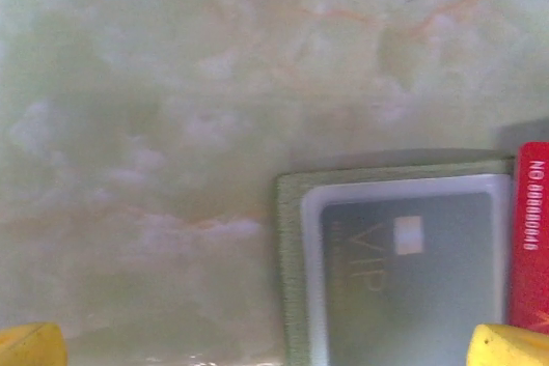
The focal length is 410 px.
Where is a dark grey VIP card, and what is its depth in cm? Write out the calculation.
Position in the image: (409, 269)
Opposite edges: (327, 323), (496, 315)
Size in the image = sqrt((496 - 327)^2 + (323 - 315)^2) = 169 px
Physical size: about 5.6 cm
Depth = focal length * physical size / size in the image = 410 * 5.6 / 169 = 13.6 cm
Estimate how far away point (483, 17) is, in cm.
13.1
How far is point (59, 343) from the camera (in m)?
0.093
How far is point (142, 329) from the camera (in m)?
0.120
